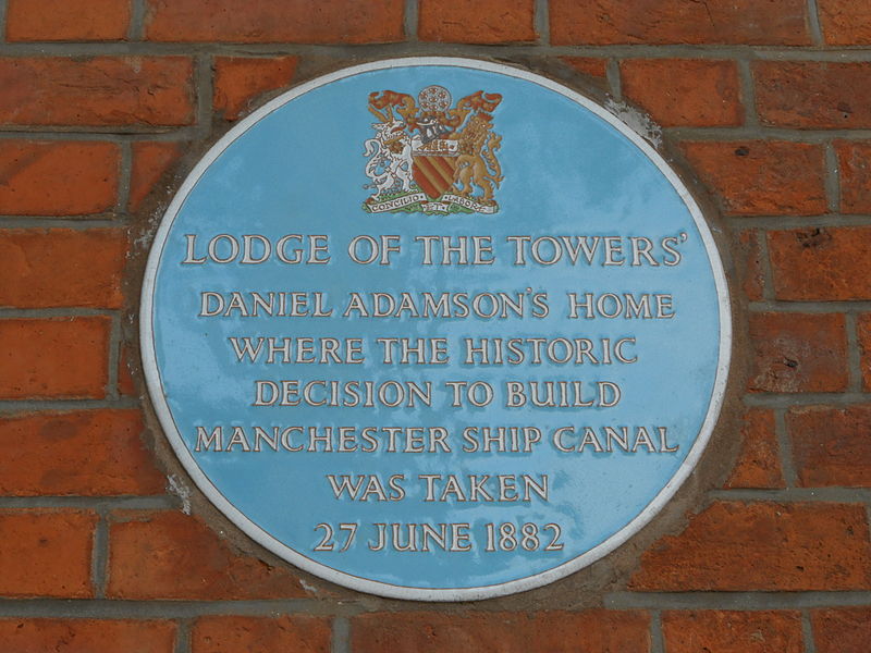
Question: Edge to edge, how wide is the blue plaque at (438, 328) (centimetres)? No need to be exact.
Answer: 50 cm

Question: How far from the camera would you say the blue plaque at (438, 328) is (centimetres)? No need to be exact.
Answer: 118 cm

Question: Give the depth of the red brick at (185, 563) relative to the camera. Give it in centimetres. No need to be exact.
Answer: 114 cm

